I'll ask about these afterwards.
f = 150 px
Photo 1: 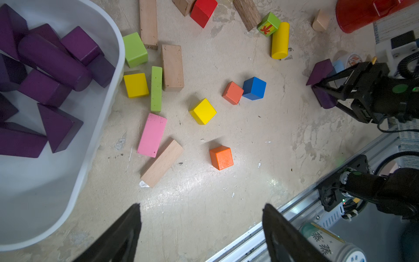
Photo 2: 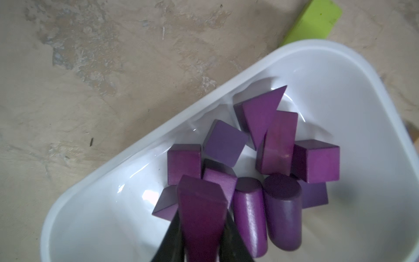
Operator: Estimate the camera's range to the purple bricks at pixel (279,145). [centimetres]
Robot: 13.9
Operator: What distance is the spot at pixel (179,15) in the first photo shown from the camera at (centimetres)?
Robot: 24.5
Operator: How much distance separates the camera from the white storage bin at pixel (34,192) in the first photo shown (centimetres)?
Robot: 19.1
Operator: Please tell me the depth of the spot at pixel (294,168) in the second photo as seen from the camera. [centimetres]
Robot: 13.8
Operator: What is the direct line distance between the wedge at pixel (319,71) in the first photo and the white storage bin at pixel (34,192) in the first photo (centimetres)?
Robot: 53.7
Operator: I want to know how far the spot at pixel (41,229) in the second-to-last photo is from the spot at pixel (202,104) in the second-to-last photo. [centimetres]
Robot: 22.6
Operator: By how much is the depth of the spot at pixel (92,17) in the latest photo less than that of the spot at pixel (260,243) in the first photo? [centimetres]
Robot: 16.0
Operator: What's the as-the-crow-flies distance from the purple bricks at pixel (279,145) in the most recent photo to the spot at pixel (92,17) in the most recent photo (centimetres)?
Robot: 21.9
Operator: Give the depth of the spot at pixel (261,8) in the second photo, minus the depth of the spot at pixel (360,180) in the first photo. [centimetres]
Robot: -19.2
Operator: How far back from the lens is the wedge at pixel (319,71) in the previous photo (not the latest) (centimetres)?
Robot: 32.4
